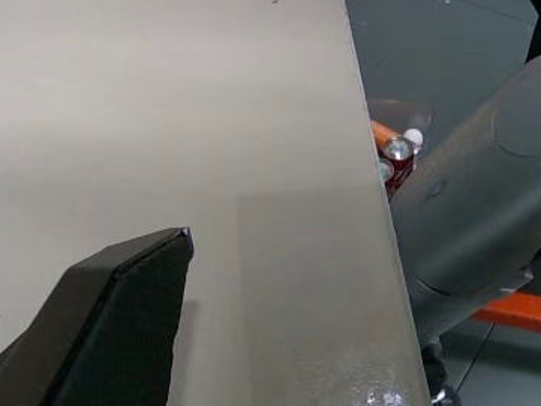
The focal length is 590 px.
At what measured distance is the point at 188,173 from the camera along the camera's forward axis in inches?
5.41

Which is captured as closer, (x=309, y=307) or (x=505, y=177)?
(x=309, y=307)

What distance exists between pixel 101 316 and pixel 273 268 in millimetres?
51

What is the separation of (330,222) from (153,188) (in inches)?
1.60

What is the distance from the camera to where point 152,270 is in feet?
0.289

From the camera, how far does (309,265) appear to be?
119 mm

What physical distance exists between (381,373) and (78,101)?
0.103 m

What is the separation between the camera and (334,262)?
0.118 meters

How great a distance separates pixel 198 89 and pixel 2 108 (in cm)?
4.9

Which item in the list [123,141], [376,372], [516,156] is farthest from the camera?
[516,156]

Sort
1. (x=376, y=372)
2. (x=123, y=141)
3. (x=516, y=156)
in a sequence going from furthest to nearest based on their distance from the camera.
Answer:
(x=516, y=156) → (x=123, y=141) → (x=376, y=372)

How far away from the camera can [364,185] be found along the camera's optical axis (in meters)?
0.131

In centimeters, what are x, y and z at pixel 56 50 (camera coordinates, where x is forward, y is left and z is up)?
(17.0, 5.8, 4.2)

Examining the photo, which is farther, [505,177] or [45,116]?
[505,177]

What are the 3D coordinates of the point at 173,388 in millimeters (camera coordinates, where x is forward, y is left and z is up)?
(106, 17, -33)

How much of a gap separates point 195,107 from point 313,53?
3.5 centimetres

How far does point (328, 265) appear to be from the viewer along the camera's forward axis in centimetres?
11.8

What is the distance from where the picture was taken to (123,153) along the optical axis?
14.3cm

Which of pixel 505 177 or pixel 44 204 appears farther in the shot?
pixel 505 177

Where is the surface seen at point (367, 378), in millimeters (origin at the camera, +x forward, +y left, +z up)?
(103, -17, -31)

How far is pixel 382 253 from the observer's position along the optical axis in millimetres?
119

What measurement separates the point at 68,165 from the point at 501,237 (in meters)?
0.268

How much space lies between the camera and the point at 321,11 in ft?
0.558
